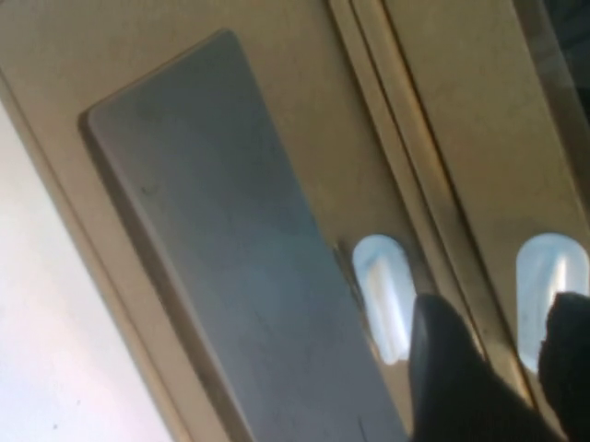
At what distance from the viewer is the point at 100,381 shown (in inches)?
8.89

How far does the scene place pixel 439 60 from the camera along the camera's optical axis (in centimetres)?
12.8

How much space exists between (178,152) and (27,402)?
0.349ft

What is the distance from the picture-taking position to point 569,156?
0.403 ft

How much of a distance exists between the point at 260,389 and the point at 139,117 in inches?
4.15

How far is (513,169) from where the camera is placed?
0.13 meters

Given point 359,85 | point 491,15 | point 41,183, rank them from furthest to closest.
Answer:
point 41,183 > point 359,85 > point 491,15

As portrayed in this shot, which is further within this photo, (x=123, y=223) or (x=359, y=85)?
(x=123, y=223)

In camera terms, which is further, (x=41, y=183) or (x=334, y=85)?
(x=41, y=183)

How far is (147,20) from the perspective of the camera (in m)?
0.16

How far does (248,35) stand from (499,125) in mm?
69

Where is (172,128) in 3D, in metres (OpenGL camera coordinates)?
(-0.036, 0.031, -0.177)

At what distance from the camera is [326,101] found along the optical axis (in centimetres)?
14.6

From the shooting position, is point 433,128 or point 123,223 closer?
point 433,128

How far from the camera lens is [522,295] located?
0.435 ft

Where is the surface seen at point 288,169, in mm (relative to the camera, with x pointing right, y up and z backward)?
(0, 17, -161)

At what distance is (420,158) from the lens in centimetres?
13.8

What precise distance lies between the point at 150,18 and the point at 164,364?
13.3cm

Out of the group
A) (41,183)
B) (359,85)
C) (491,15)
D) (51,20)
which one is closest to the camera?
(491,15)

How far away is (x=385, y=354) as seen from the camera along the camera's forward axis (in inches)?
6.16

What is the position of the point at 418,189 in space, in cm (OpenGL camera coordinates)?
(3.3, 1.0, -14.1)

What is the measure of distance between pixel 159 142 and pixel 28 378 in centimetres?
10.0
